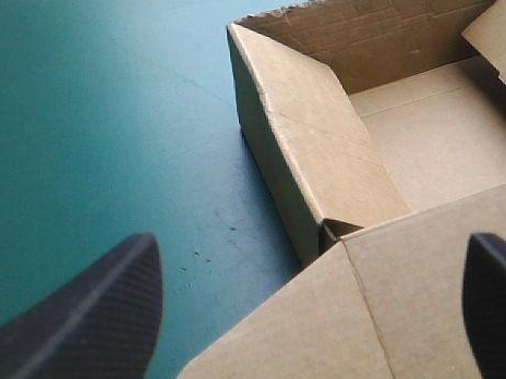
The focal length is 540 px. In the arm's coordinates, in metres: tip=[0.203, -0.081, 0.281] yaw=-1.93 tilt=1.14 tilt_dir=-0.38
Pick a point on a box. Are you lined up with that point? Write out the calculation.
Box: pixel (447, 124)
Where the gripper would land, going straight down: below the image
Gap right in the image ≈ 0.122 m
Gap up in the image ≈ 0.257 m
Image right, in the arm's axes = (cos(yaw), sin(yaw)) = (cos(-1.93), sin(-1.93)) = (-0.352, -0.936)
Image up, in the arm's axes = (-sin(yaw), cos(yaw)) = (0.936, -0.352)
Move = gap right × image right + gap up × image up = 0.122 × (-0.352, -0.936) + 0.257 × (0.936, -0.352) = (0.198, -0.205) m
Goal = tip + move = (0.203, -0.081) + (0.198, -0.205) = (0.401, -0.286) m
Length of the move = √(0.198² + (-0.205)²) = 0.285 m
Lined up (within 0.02 m)? 0.285 ≥ 0.02, so no
